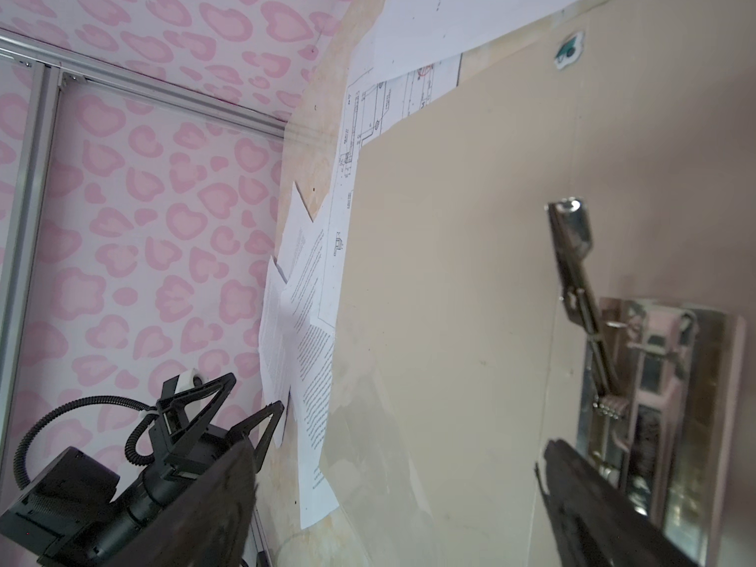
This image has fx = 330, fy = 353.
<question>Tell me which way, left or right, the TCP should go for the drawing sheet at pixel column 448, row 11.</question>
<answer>right</answer>
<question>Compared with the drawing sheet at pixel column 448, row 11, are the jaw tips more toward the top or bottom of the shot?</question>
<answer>bottom</answer>
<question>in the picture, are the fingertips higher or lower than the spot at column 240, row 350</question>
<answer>lower</answer>
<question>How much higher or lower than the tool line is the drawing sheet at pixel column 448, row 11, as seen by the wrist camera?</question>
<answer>13.2 cm up</answer>
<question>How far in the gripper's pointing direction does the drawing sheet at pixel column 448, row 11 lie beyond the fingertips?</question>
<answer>about 20.9 cm</answer>
